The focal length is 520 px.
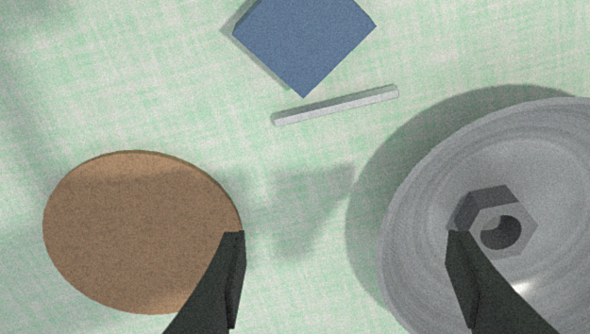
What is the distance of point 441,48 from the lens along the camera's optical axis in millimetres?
230

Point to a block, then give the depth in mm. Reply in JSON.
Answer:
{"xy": [303, 25], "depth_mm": 203}

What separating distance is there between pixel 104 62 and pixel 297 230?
12.4cm

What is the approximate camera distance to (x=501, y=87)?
9.41 inches

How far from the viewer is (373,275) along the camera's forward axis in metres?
0.289

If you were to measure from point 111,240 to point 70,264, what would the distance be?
1.08 inches

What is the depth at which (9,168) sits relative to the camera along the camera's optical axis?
0.252m

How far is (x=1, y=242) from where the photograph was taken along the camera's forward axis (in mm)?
272

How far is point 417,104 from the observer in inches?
9.53

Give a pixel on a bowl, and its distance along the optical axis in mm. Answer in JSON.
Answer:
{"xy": [579, 201], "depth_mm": 265}

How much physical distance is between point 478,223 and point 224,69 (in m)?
0.140

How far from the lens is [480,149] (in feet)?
0.813

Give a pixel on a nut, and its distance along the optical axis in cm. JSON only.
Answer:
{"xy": [504, 233], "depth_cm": 26.4}

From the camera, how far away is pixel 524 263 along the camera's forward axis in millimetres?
283

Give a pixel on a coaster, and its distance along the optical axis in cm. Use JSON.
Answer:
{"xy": [137, 229], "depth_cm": 26.6}

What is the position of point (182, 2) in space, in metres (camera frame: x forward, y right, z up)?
(0.218, -0.047, 0.069)

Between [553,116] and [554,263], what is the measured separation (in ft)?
0.311

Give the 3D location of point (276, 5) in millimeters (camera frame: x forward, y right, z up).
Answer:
(200, -7, 63)
